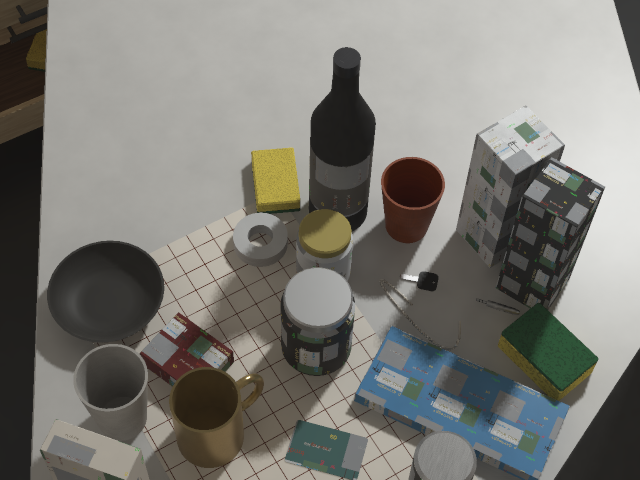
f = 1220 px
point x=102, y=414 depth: 132cm
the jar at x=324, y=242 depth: 144cm
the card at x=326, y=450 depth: 141cm
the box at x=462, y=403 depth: 142cm
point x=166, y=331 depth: 145cm
